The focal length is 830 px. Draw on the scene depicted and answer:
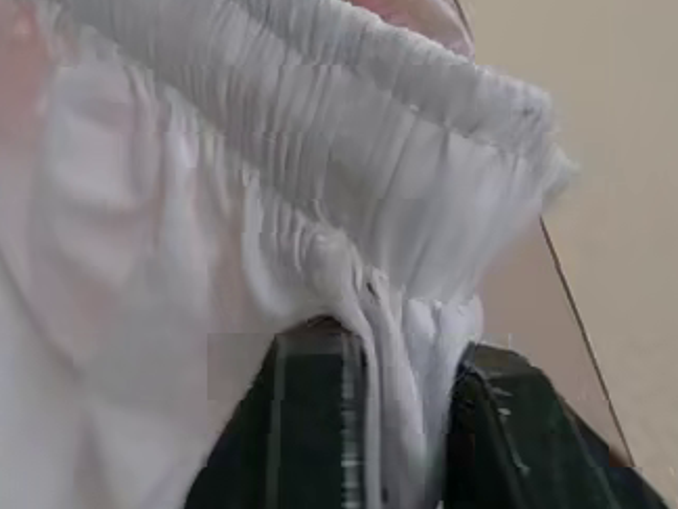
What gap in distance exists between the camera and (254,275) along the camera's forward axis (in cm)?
10.1

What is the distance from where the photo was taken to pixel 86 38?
0.399ft

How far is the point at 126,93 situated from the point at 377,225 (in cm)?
5.1

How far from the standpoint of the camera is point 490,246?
0.283 ft

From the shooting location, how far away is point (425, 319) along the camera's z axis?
83 millimetres

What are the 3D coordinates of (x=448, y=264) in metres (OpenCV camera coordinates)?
(0.011, 0.001, 0.085)

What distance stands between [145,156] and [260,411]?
59 millimetres

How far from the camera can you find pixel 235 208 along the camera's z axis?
0.341 feet

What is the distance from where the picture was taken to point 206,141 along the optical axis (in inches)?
4.21

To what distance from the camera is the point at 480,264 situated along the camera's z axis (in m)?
0.087

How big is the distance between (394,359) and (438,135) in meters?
0.023

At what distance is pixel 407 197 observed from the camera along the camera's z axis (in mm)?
85

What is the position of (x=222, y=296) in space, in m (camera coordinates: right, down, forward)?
(-0.015, 0.006, 0.110)

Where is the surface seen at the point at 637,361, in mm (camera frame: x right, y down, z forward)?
(125, 45, 346)

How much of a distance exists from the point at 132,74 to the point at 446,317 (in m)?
0.060

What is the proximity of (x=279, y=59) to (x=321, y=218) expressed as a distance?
1.8 centimetres

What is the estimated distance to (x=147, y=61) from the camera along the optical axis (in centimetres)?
11.3

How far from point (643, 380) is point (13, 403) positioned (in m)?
0.251
